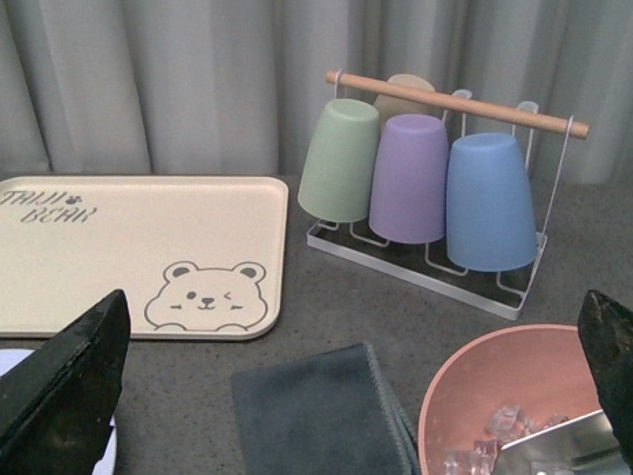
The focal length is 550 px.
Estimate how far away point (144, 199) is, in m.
0.693
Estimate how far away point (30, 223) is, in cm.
65.3
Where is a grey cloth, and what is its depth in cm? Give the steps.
Position in the image: (320, 429)
Edges: (243, 454), (405, 416)
Size in the image = √((405 - 243)² + (454 - 416)²) = 166 px
Real size ≈ 12.0 cm
Depth = focal length · real size / size in the image = 550 · 12.0 / 166 = 39.8 cm
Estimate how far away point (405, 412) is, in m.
0.418
